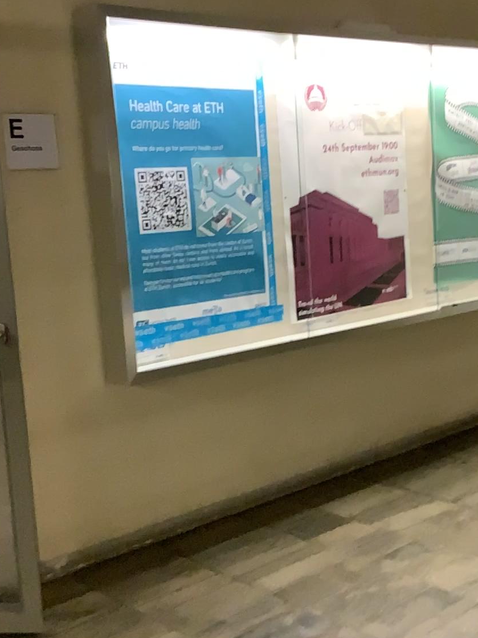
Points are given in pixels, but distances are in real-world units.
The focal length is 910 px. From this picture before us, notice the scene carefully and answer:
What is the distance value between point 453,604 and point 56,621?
4.57 feet

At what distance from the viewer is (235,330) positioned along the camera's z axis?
4.16m

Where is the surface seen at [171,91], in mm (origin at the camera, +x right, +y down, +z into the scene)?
(-285, -958, 3829)

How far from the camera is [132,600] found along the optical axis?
3.37 m

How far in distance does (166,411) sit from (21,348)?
2.48 feet

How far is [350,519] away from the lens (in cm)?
409

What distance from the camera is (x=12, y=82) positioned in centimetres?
343

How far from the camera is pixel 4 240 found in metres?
3.07

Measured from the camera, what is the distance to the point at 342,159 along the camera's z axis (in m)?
4.54

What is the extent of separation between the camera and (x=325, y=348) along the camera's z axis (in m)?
4.60

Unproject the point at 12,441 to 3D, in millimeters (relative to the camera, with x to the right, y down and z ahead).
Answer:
(-758, 412, 3067)

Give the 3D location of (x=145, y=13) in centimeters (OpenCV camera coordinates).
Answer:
(-39, -126, 377)

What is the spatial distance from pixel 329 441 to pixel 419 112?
183 centimetres

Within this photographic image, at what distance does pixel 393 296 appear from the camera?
4.87m

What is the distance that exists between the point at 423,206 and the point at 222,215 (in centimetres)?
140

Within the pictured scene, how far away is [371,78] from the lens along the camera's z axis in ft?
15.2

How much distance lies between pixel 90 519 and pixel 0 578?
1.56ft

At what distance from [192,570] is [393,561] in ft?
2.61
